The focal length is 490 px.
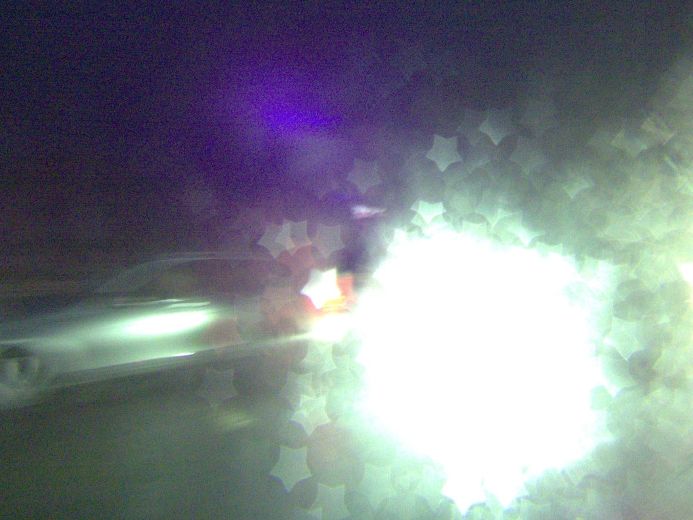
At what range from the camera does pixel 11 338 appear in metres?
4.86

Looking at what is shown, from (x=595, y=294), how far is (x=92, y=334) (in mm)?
4702

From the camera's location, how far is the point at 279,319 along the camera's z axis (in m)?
6.15

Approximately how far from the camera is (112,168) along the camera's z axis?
46.1 m

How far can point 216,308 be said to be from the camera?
18.7 ft

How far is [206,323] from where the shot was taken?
560 cm

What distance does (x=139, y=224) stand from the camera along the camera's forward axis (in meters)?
45.9

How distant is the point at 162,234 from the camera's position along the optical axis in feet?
103

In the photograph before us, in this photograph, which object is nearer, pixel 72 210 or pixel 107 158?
pixel 72 210

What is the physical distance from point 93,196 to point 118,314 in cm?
4485

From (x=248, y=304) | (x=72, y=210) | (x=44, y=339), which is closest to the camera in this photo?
(x=44, y=339)

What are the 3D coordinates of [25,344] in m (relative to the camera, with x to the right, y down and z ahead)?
(-2.99, 0.75, 4.82)

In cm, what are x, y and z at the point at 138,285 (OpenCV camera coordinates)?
(-220, 26, 538)

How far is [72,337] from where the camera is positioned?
4.85 metres

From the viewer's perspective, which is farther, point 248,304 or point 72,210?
point 72,210

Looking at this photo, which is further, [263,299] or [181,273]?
[263,299]

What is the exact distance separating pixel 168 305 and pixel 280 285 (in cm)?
141

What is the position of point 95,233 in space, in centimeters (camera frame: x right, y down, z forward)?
(-2325, -246, 4724)

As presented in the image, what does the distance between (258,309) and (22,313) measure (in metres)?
2.30

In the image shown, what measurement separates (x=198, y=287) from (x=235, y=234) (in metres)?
27.7

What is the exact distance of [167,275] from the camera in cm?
580

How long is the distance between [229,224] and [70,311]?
28.2 meters

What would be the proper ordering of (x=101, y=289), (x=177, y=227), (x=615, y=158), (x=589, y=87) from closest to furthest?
(x=589, y=87)
(x=101, y=289)
(x=177, y=227)
(x=615, y=158)
